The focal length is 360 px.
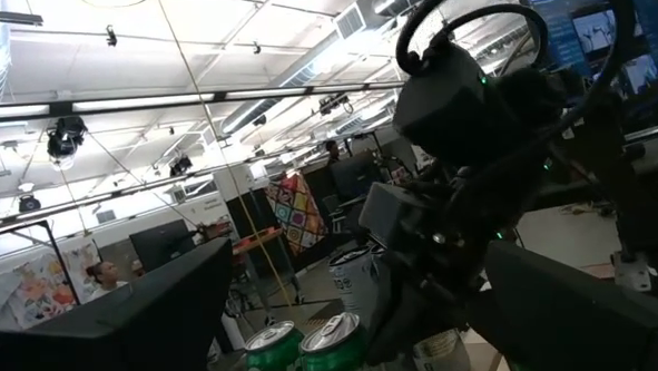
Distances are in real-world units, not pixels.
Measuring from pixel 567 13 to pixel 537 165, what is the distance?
0.953m

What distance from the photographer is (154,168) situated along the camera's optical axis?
4792 mm

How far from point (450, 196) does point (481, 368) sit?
235 millimetres

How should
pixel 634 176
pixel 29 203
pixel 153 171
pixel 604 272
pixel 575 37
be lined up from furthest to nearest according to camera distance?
pixel 153 171 → pixel 29 203 → pixel 575 37 → pixel 604 272 → pixel 634 176

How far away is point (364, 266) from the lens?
398mm

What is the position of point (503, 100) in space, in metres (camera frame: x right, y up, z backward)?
(0.116, 0.056, -0.240)

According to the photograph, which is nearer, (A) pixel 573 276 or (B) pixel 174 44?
(A) pixel 573 276

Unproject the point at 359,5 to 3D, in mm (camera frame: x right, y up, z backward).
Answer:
(296, 1786, -3586)

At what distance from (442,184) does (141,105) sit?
285.9cm

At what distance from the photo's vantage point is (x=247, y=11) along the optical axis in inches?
132.30

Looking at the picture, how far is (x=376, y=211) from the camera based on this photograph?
0.248 m

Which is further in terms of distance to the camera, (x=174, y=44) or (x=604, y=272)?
(x=174, y=44)

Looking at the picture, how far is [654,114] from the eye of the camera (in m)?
1.104

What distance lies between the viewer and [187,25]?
318.6 cm

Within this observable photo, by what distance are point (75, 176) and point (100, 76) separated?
5.514 ft

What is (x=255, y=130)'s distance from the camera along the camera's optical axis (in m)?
5.263

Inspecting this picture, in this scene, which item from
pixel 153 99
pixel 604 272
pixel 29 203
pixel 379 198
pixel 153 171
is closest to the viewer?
pixel 379 198

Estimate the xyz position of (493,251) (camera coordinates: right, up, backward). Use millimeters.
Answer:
(47, -19, -102)

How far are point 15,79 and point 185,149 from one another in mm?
2197

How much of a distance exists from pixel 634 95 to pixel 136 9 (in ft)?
10.308

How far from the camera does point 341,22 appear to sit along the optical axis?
3723 mm

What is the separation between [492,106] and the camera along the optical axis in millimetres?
230

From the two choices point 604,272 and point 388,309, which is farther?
point 604,272
